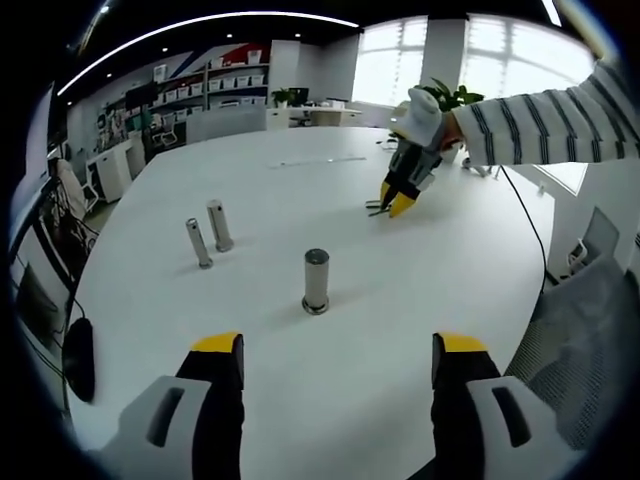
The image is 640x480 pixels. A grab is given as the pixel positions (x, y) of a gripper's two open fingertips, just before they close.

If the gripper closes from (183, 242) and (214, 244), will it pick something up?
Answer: Yes

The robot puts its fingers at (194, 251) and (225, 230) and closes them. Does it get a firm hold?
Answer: No

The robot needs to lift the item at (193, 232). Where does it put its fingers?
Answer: [[184, 242], [213, 244]]

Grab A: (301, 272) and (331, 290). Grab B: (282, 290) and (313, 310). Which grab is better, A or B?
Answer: A

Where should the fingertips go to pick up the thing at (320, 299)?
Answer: [[291, 281], [340, 284]]

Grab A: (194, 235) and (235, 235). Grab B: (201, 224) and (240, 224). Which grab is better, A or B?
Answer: B

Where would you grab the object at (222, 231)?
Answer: [[208, 222], [230, 227]]

